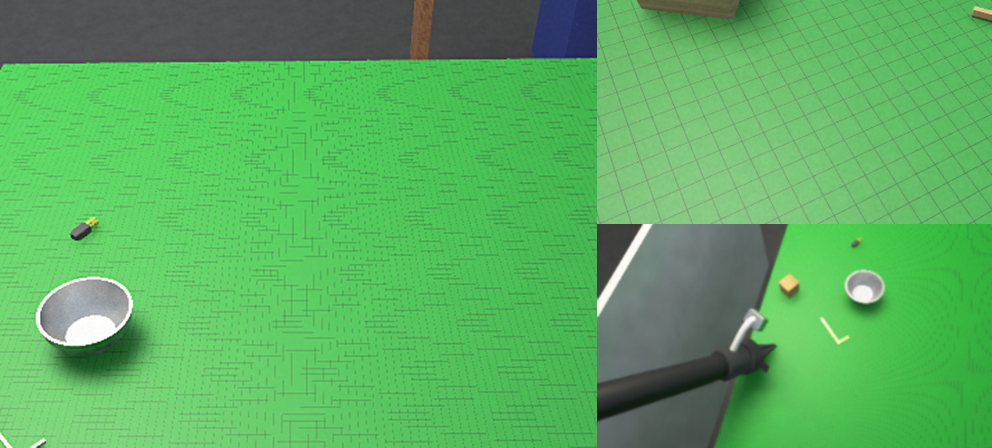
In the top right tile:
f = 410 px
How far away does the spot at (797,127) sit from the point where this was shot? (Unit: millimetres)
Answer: It's 161 mm away.
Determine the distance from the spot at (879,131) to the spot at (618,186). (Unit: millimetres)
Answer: I'd say 93 mm.
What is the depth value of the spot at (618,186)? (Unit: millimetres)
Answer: Roughly 155 mm.
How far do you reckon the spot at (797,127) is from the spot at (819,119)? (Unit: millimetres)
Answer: Estimated: 9 mm.
